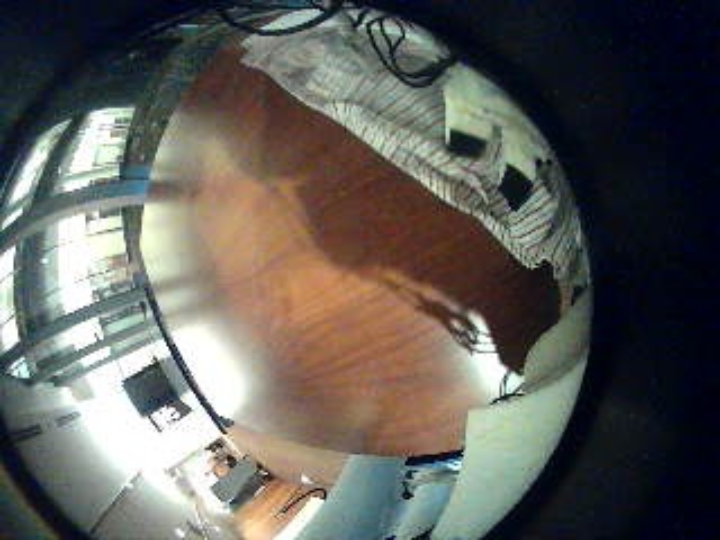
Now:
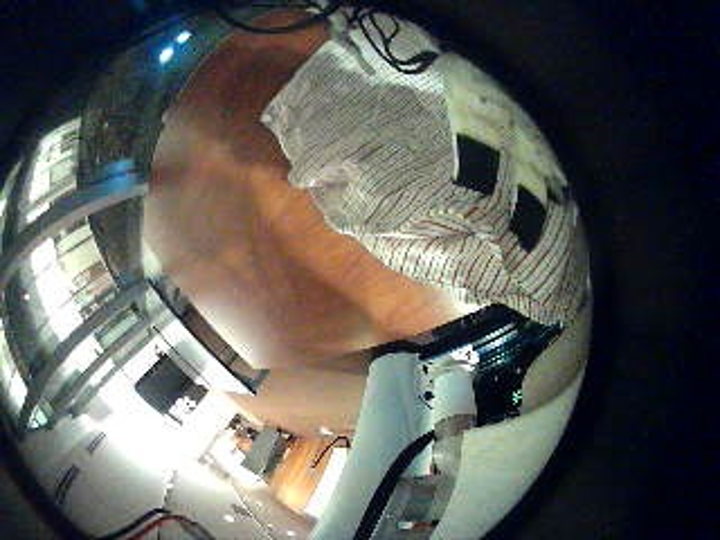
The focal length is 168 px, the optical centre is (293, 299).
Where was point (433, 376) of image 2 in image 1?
[416, 484]
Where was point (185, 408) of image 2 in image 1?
[168, 417]
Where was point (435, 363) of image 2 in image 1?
[422, 471]
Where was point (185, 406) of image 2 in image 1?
[169, 415]
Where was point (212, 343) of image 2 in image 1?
hidden
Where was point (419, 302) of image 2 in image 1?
[412, 428]
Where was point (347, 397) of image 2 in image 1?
[334, 452]
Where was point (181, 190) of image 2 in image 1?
[161, 209]
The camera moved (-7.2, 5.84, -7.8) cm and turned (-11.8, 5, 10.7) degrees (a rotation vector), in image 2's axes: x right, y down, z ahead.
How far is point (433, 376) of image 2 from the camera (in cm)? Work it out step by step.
In image 1: (416, 484)
Lens distortion: too large to triangulate
Depth by eye ≈ 28.9 cm
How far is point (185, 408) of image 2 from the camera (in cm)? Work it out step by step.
In image 1: (168, 417)
Lens distortion: too large to triangulate
Depth by eye ≈ 436.5 cm
